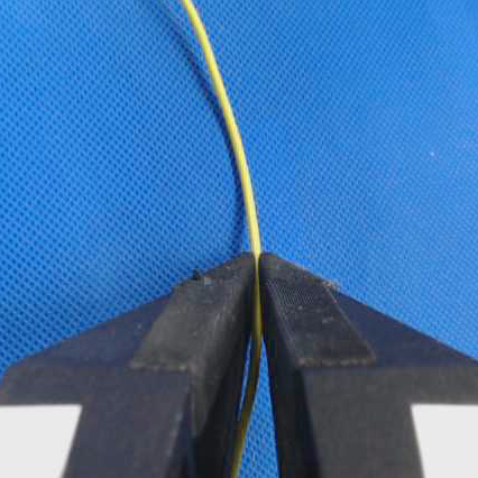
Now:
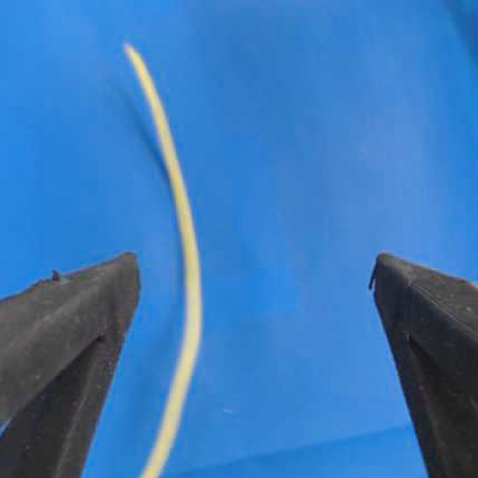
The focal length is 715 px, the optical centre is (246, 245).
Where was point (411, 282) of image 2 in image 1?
on the gripper
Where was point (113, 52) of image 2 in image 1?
out of view
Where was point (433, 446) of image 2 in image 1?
on the gripper
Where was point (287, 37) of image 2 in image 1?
out of view
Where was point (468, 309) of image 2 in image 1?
on the gripper
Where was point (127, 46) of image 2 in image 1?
out of view
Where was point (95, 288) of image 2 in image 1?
on the gripper
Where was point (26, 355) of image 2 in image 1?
on the gripper
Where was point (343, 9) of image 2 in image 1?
out of view
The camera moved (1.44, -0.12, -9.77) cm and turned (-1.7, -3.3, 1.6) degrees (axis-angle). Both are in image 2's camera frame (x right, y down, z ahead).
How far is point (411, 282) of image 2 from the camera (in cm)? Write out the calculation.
Same point in image 1: it moves with the camera, so can't triangulate
Depth ≈ 12.7 cm
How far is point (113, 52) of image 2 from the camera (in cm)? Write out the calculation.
Same point in image 1: out of view, so can't triangulate
Depth ≈ 27.1 cm
